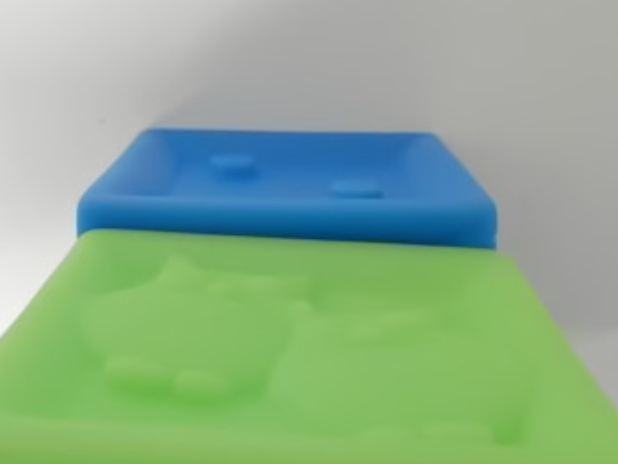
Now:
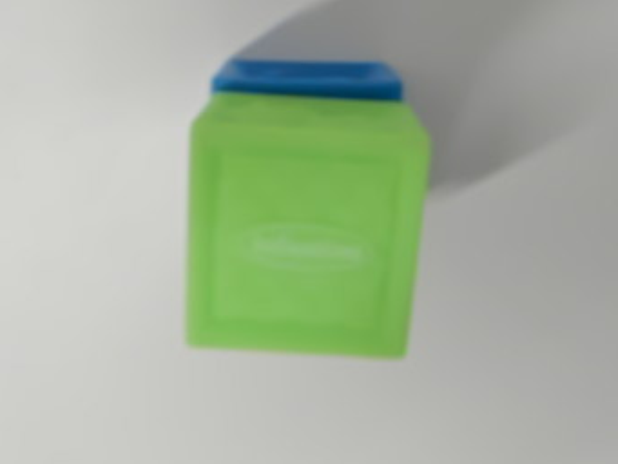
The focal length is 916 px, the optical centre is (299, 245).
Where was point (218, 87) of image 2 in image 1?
[92, 224]
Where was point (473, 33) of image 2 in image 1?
[602, 79]
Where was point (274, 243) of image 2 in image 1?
out of view
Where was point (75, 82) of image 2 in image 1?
out of view
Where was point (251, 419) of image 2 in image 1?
out of view
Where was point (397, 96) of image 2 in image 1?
[491, 241]
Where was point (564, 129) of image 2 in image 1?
out of view
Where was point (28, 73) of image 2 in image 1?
out of view
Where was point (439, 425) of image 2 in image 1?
out of view
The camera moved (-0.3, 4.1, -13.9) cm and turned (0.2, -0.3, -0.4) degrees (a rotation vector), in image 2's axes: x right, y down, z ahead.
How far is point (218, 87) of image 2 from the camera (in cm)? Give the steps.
Same point in image 1: (92, 224)
Lens distortion: small
Without the rotation = (92, 224) rotated by (-0.2, 0.3, 0.4) degrees = (97, 226)
Shift in y = 226 - 87 = 139 px
Pixels from centre = 226 - 245 = -19 px
Depth = (focal length × move down - pixels from centre × move ahead) / shift = (916 × 4.1 - (-19) × (-13.9)) / 139 = (3755.6 - 264.1) / 139 = 3491.5 / 139 = 25.1 cm
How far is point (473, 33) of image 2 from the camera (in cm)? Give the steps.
Same point in image 1: (602, 79)
Lens distortion: small
Without the rotation = (602, 79) rotated by (-0.2, 0.3, 0.4) degrees = (608, 84)
Shift in x = 608 - 473 = 135 px
Pixels from centre = 608 - 299 = 309 px
Depth = (focal length × move right - pixels from centre × move ahead) / shift = (916 × (-0.3) - 309 × (-13.9)) / 135 = (-274.8 - (-4295.1)) / 135 = 4020.3 / 135 = 29.8 cm
